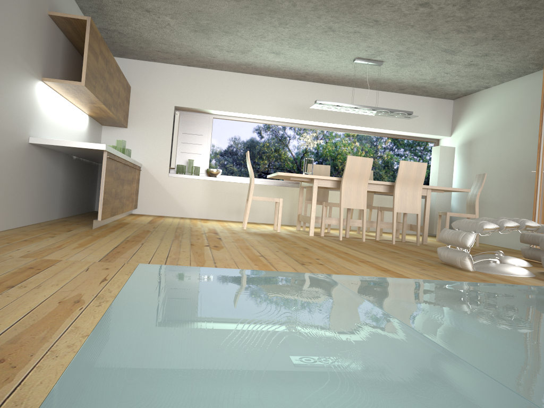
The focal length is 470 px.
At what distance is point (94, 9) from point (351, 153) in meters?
4.90

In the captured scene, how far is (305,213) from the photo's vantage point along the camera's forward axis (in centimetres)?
691

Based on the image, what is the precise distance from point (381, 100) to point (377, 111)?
1.89 m

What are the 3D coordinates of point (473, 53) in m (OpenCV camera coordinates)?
(2.53, -1.71, 5.92)

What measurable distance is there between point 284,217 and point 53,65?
436cm

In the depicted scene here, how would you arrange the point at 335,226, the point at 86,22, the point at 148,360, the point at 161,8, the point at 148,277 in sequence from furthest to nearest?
the point at 335,226 > the point at 161,8 > the point at 86,22 > the point at 148,277 > the point at 148,360

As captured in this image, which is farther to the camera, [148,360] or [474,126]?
[474,126]

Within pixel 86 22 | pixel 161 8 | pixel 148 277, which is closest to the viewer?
pixel 148 277

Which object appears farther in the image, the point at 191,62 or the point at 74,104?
the point at 191,62

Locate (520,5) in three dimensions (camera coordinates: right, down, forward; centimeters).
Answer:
(236, -175, 446)

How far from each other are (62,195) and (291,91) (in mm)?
4095

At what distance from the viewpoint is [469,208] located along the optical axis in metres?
6.70

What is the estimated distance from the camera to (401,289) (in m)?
2.57

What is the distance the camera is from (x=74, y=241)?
3.43 m

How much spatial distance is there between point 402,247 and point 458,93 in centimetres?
387

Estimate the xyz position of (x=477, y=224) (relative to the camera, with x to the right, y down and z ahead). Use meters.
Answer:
(1.59, 0.27, 3.65)

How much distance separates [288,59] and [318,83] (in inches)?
52.2

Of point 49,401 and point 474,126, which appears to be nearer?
point 49,401

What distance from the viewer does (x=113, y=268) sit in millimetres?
2487

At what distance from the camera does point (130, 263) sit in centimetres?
270

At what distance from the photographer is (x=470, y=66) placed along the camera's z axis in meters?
6.44

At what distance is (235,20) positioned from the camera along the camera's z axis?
5.47 meters

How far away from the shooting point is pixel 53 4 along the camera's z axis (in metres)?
4.53
